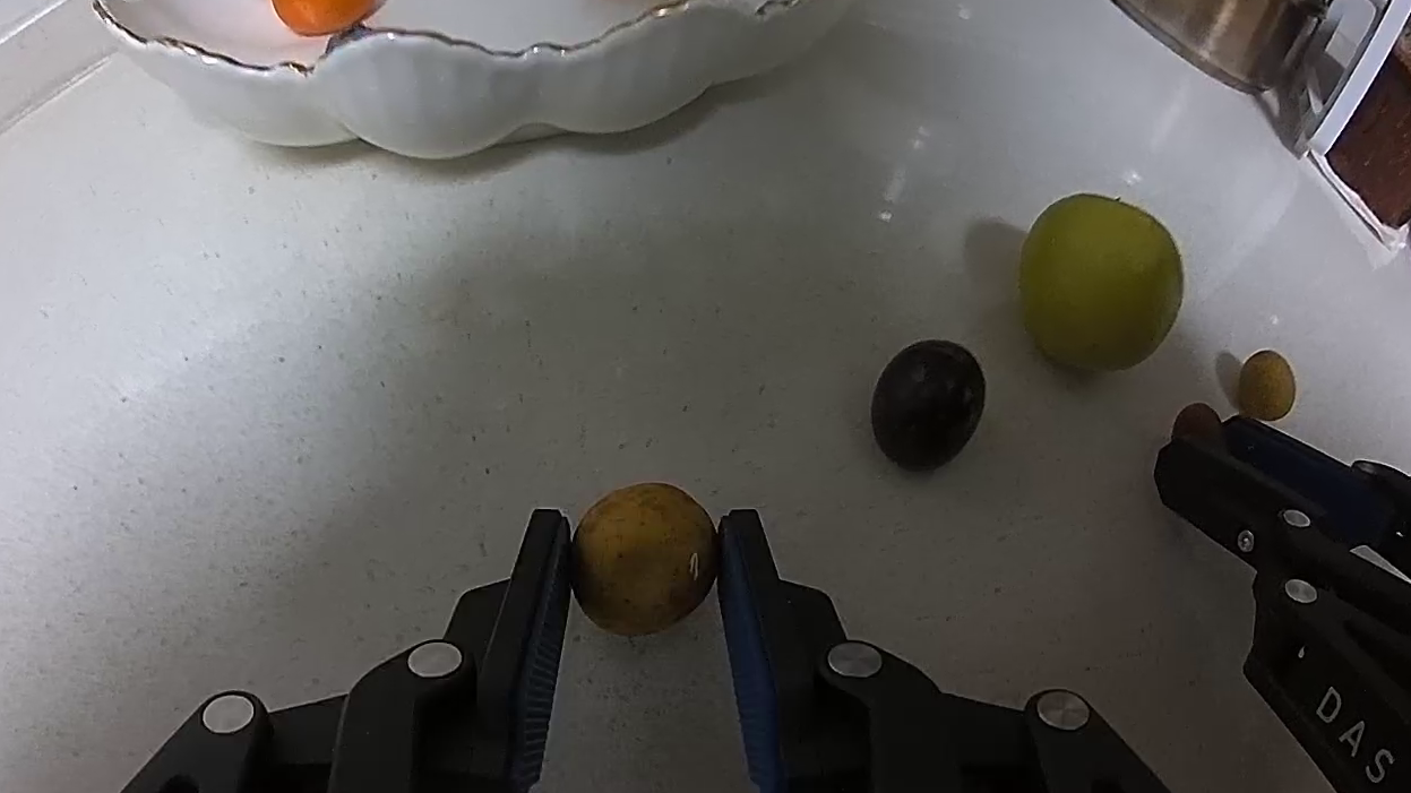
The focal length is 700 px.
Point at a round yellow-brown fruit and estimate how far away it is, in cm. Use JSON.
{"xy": [647, 557], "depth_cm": 11.2}
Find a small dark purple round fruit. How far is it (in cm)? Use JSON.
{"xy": [930, 394], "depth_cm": 14.1}
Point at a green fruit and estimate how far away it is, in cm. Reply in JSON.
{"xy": [1100, 266], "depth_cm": 14.3}
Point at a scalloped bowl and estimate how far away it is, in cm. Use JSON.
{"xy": [515, 26], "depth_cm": 23.9}
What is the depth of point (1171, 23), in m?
0.298
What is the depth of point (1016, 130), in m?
0.234
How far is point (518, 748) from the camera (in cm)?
6.7
